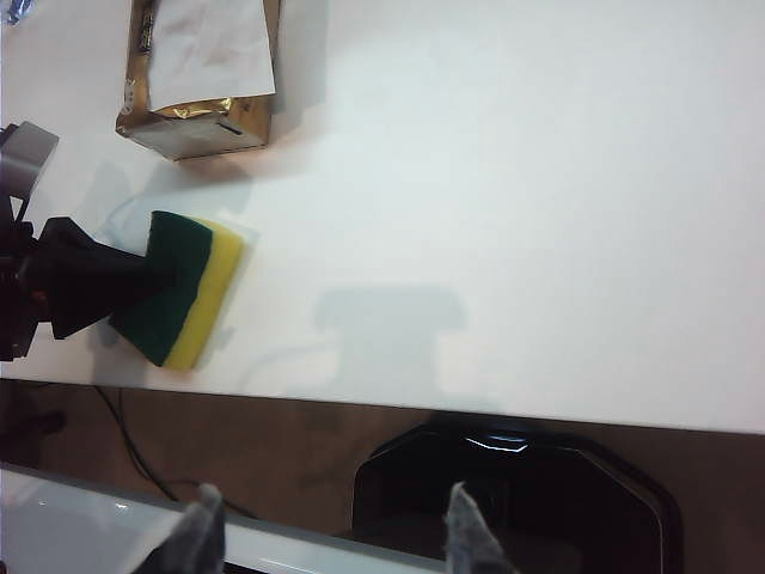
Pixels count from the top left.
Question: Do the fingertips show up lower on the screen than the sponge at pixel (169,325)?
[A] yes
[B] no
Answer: [A] yes

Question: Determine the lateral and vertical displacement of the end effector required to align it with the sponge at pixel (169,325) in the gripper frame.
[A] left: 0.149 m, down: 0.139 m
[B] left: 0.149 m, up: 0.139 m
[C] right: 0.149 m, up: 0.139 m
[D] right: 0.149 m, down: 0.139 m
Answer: [A] left: 0.149 m, down: 0.139 m

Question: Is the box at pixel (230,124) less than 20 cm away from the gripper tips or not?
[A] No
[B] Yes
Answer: [A] No

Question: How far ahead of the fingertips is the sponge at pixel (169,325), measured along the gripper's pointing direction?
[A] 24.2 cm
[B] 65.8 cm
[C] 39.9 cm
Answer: [A] 24.2 cm

